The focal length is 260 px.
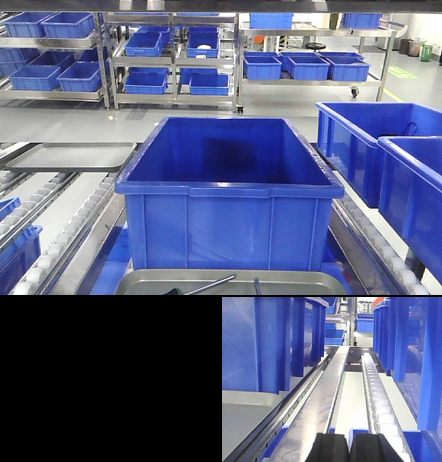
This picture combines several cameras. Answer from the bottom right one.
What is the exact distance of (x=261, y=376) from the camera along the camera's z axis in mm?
375

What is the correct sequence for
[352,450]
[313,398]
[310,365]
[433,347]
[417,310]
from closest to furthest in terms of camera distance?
[352,450] < [433,347] < [417,310] < [313,398] < [310,365]

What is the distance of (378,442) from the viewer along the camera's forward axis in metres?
0.10

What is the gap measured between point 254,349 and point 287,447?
15.3 centimetres

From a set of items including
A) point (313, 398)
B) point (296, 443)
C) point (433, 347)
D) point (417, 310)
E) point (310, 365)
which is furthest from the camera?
point (310, 365)

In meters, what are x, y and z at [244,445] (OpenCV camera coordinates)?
(-0.084, 0.064, 0.263)

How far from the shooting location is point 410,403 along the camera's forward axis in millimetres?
413

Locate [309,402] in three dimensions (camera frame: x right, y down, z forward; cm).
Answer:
(-3.4, 3.5, 40.5)

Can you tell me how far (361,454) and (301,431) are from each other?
0.23 m

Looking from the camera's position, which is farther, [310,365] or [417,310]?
[310,365]

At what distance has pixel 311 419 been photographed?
1.129 ft

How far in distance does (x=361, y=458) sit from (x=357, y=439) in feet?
0.04

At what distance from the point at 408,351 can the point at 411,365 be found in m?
0.03

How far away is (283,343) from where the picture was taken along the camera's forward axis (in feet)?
1.27

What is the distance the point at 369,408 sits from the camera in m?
0.40

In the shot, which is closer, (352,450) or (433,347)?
(352,450)

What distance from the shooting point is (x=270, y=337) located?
362 mm

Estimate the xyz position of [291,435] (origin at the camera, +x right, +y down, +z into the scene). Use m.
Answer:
(-0.045, 0.063, 0.301)

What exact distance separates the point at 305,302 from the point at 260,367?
0.16m

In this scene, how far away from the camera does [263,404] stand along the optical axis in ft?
1.18

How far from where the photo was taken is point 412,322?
354mm

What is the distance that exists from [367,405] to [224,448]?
0.23 m

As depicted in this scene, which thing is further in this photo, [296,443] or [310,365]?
[310,365]
